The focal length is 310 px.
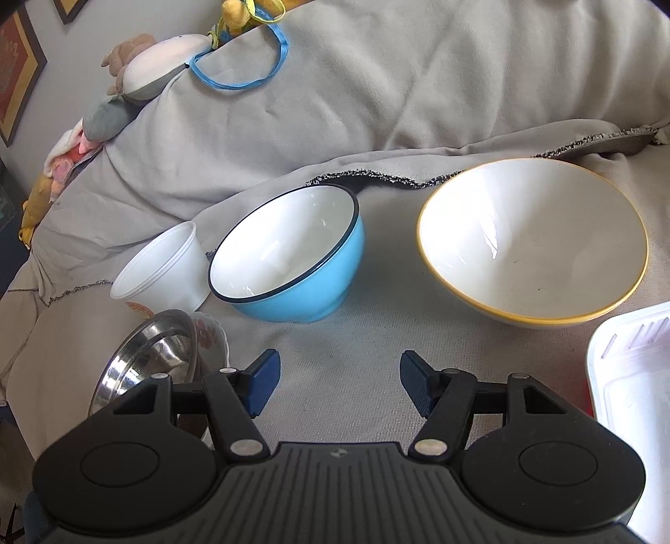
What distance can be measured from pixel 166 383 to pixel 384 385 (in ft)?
0.498

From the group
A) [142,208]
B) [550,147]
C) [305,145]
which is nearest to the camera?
[550,147]

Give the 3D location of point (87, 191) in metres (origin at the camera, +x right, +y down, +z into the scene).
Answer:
(-0.671, -0.243, 0.602)

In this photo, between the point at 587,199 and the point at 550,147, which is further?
the point at 550,147

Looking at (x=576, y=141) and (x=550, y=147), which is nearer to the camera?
(x=576, y=141)

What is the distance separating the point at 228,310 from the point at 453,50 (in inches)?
16.45

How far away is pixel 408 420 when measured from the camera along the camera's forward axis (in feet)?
0.582

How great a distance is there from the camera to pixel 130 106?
17.84 inches

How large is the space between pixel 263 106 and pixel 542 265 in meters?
0.414

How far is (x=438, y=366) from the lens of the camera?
0.634 feet

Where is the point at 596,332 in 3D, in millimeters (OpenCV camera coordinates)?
(138, 27, 123)

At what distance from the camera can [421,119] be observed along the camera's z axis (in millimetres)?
366

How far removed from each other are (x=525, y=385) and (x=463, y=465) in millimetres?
40

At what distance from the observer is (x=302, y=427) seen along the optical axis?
0.659ft

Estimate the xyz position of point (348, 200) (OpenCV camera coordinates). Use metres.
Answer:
(0.007, -0.067, 0.250)

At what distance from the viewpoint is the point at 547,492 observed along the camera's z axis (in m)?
0.037

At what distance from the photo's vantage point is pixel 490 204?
213 millimetres

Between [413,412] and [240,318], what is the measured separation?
0.650ft

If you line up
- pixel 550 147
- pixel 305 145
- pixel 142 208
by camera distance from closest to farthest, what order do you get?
pixel 550 147 → pixel 305 145 → pixel 142 208

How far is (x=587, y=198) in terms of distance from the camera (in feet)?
0.530

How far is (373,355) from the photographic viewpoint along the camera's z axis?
0.721 ft

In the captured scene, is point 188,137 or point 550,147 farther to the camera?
point 188,137

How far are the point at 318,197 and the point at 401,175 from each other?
12.2 centimetres
